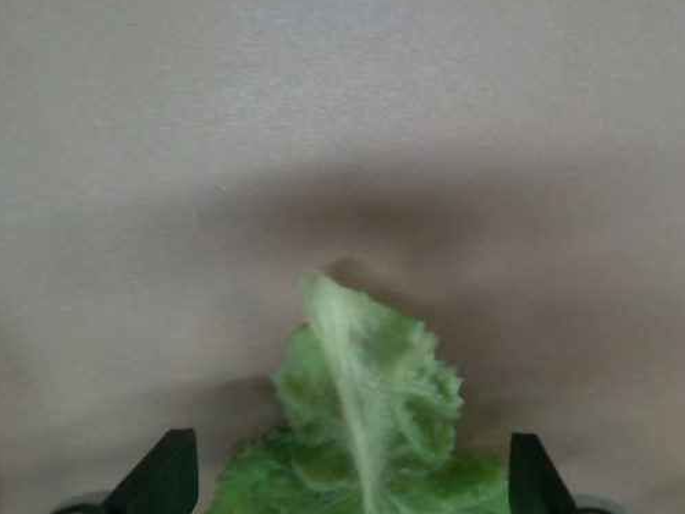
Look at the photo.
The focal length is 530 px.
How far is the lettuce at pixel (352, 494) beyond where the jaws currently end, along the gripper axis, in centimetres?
1.2

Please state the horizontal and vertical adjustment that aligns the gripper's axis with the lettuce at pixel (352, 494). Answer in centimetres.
left 0.3; down 2.3

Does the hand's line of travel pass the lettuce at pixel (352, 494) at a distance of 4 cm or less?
Yep

